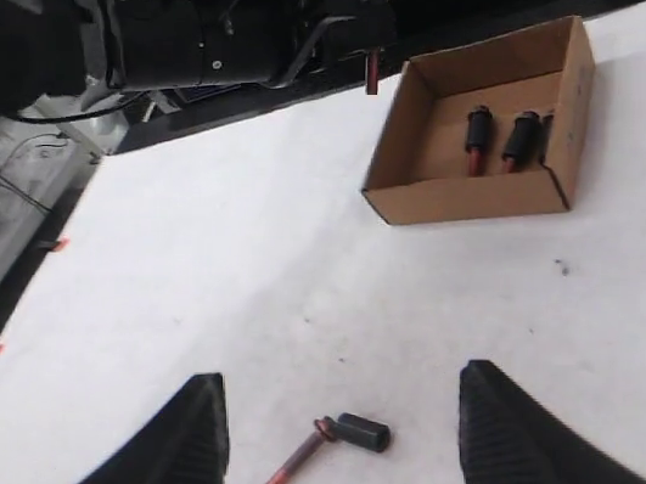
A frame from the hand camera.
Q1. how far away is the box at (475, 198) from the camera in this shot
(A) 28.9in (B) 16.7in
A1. (B)

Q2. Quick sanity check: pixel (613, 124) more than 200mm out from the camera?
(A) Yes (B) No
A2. (A)

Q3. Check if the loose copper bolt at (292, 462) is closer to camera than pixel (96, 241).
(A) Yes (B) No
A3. (A)

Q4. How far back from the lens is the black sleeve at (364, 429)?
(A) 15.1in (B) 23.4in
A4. (A)

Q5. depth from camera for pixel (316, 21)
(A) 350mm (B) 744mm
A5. (A)

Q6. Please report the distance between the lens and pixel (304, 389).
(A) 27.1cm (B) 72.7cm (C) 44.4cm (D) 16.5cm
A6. (C)

